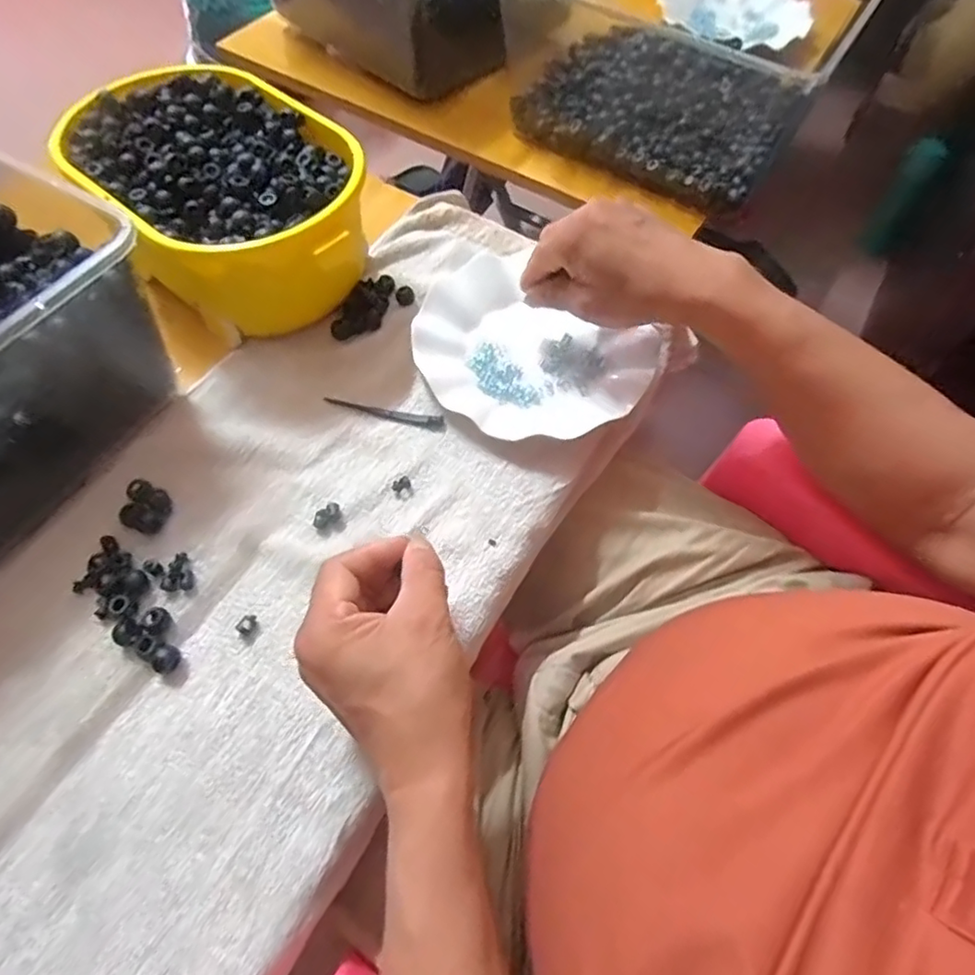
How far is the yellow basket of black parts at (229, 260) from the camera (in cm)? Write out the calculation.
Edges: (69, 107), (358, 280)
Real span parallel to the image plane ≈ 26.1 cm
Span in pixels = √((358 - 69)² + (280 - 107)²) = 337 px
Focal length ≈ 610 px
Depth = focal length × real span / span in pixels = 610 × 26.1 / 337 = 47.2 cm
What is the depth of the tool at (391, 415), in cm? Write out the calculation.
Edges: (327, 403), (444, 421)
Real span parallel to the image plane ≈ 8.8 cm
Span in pixels = √((444 - 327)² + (421 - 403)²) = 118 px
Depth = focal length × real span / span in pixels = 610 × 8.8 / 118 = 45.5 cm
